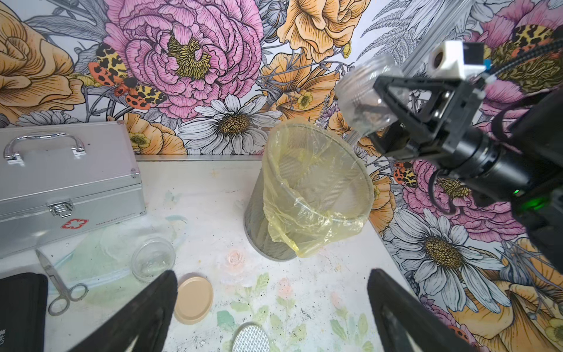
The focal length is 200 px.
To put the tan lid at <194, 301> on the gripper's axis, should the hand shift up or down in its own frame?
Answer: down
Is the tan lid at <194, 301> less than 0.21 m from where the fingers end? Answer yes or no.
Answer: no
